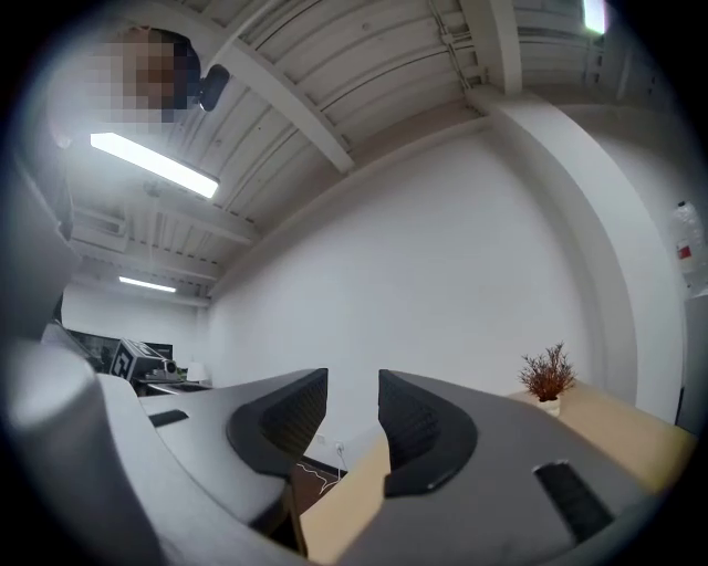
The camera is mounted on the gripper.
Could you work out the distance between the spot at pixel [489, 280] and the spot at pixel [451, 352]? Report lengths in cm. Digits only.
46.6
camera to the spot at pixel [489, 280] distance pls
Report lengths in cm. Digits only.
80.4
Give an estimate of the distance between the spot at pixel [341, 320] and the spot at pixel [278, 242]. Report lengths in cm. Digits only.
133.5
